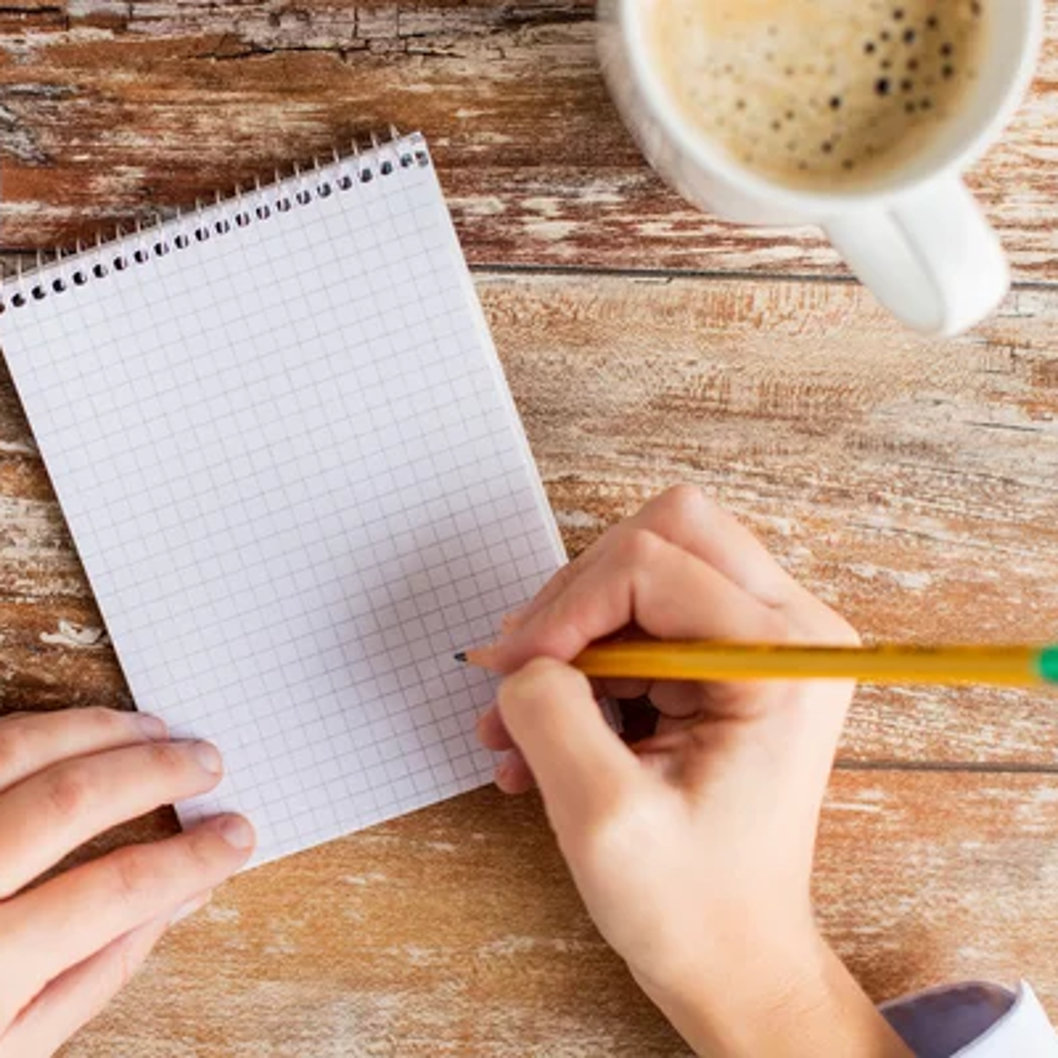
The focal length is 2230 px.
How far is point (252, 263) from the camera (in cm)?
52.9
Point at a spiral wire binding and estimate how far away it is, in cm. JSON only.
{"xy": [202, 223], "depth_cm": 52.7}
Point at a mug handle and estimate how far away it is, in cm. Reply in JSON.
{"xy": [927, 257], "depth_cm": 45.4}
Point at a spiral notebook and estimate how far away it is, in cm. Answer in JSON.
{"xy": [292, 485], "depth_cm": 53.4}
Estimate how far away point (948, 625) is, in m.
0.538
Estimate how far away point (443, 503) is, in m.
0.534
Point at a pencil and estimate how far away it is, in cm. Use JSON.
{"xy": [863, 665], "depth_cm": 41.6}
